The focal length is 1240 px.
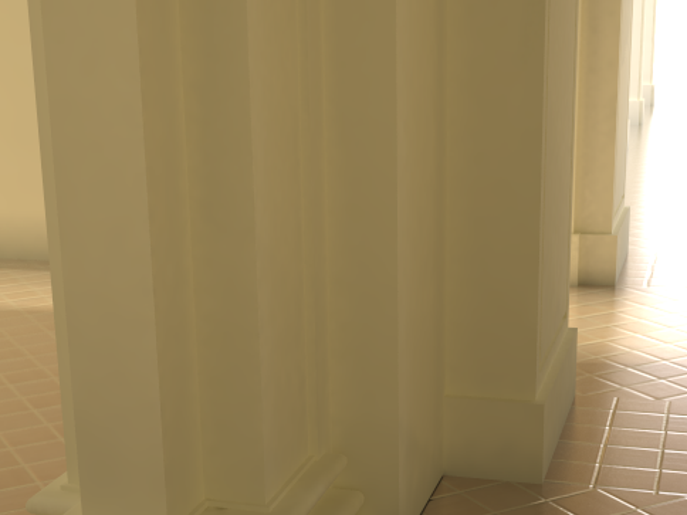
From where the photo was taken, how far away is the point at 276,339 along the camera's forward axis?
478 centimetres

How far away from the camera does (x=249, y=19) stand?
173 inches

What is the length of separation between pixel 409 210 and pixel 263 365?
3.60 ft

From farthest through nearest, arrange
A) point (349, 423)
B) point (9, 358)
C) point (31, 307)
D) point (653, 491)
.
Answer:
point (31, 307) → point (9, 358) → point (653, 491) → point (349, 423)

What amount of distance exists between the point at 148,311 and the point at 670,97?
2542 centimetres

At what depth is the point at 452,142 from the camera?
238 inches

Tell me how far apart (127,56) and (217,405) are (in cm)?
137

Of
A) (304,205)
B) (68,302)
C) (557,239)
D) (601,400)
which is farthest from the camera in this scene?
(601,400)

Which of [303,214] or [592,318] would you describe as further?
[592,318]

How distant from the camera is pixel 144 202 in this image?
4231 millimetres

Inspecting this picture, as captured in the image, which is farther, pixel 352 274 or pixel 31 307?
pixel 31 307

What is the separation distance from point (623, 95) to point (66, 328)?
7159 mm

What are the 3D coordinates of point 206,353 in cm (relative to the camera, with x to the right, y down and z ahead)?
(-52, 37, 467)

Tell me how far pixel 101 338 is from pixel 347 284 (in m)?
1.26

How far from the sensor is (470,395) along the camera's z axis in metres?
6.27

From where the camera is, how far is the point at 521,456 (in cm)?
621

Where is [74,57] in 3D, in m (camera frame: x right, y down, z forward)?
(-0.90, -0.67, 4.20)

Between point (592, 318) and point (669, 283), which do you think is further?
point (669, 283)

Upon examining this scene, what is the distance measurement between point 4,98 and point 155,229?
7.99 m

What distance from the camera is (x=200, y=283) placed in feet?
15.1

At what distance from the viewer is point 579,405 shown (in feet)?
24.3

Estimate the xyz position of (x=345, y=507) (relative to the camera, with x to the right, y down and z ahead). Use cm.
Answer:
(1, 106, 523)

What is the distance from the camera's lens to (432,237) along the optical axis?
19.1ft
